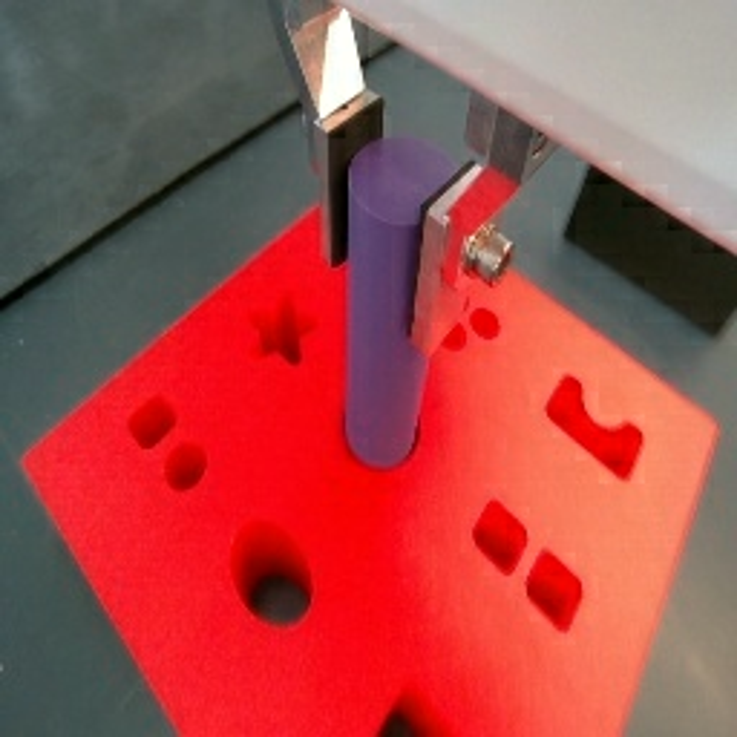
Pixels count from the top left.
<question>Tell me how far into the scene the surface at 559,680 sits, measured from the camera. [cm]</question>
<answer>15.9</answer>
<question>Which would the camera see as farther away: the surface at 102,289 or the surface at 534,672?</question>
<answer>surface at 102,289</answer>
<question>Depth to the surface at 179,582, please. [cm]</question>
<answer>17.1</answer>
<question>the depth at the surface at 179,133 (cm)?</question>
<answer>36.4</answer>
